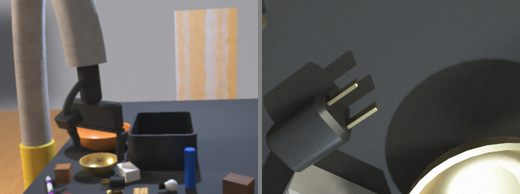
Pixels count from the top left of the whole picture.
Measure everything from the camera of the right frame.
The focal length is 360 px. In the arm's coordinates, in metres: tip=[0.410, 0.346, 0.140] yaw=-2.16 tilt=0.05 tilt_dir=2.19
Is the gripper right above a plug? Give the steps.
Plug: at (314, 129)
Going straight down, the gripper lands at: (389, 95)
Error right in the image ≈ -0.029 m
Error up in the image ≈ -0.007 m
Image right, in the arm's axes = (cos(yaw), sin(yaw)) = (cos(-2.16), sin(-2.16)) = (-0.556, -0.831)
Image up, in the arm's axes = (-sin(yaw), cos(yaw)) = (0.831, -0.556)
Move = error right · image right + error up · image up = -0.029 · (-0.556, -0.831) + (-0.007) · (0.831, -0.556) = (0.010, 0.028) m
New position = tip + move = (0.410, 0.346) + (0.010, 0.028) = (0.420, 0.374) m
Length of the move = √(0.010² + 0.028²) = 0.030 m
Lined up (within 0.02 m)? 0.030 ≥ 0.02, so no
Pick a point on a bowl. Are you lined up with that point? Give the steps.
Bowl: at (497, 178)
Going straight down, the gripper lands at: (389, 95)
Error right in the image ≈ 0.051 m
Error up in the image ≈ -0.038 m
Image right, in the arm's axes = (cos(yaw), sin(yaw)) = (cos(-2.16), sin(-2.16)) = (-0.556, -0.831)
Image up, in the arm's axes = (-sin(yaw), cos(yaw)) = (0.831, -0.556)
Move = error right · image right + error up · image up = 0.051 · (-0.556, -0.831) + (-0.038) · (0.831, -0.556) = (-0.060, -0.021) m
New position = tip + move = (0.410, 0.346) + (-0.060, -0.021) = (0.350, 0.325) m
Length of the move = √((-0.060)² + (-0.021)²) = 0.064 m
Lined up (within 0.02 m)? 0.064 ≥ 0.02, so no
